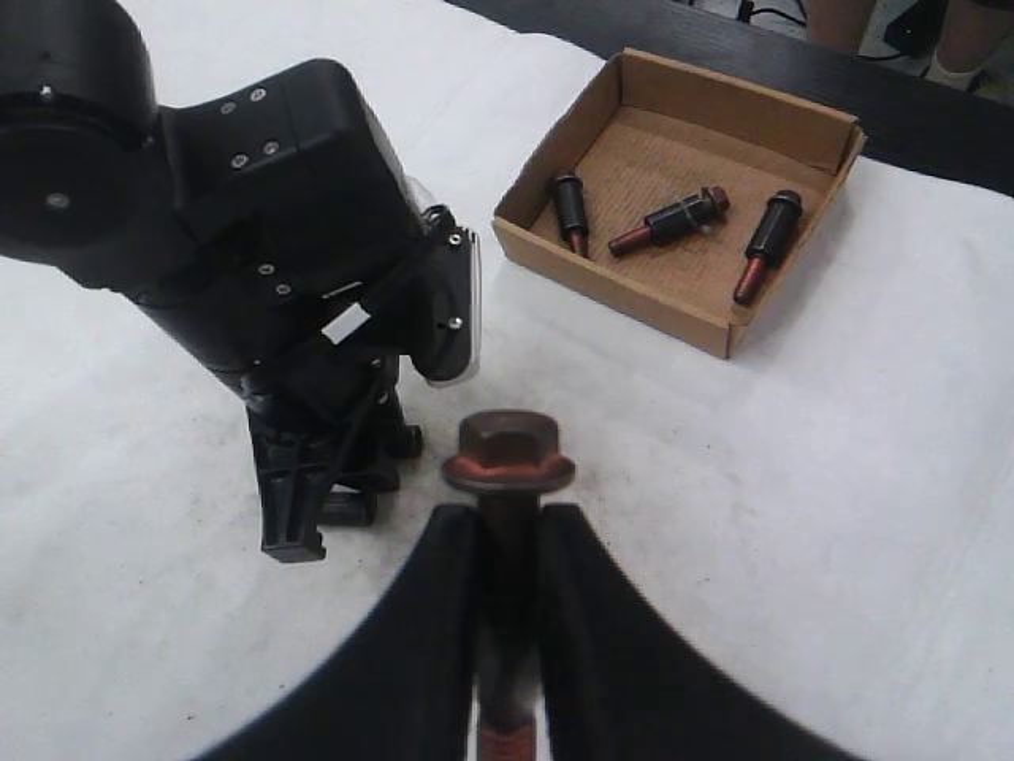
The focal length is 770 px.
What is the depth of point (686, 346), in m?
0.434
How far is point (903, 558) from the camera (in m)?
0.365
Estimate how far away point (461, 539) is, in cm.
10.1
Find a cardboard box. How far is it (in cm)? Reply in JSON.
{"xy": [659, 127], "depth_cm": 50.8}
